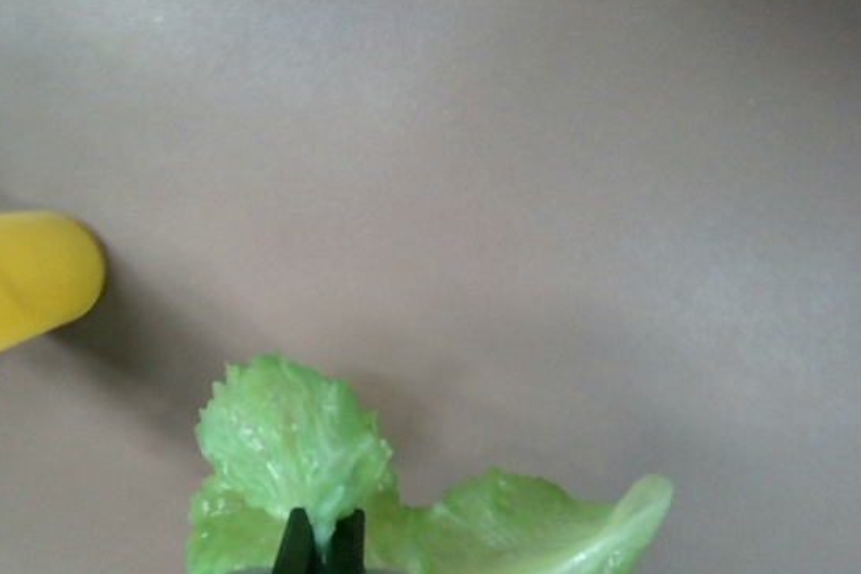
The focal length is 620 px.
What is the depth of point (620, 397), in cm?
25.2
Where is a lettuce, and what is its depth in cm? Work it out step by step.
Pixel: (287, 440)
Edges: (214, 472), (666, 509)
Size in the image = √((666 − 214)² + (509 − 472)²) = 454 px
Actual size ≈ 12.3 cm
Distance = focal length × actual size / size in the image = 620 × 12.3 / 454 = 16.8 cm
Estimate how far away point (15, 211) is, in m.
0.24
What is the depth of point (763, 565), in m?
0.27
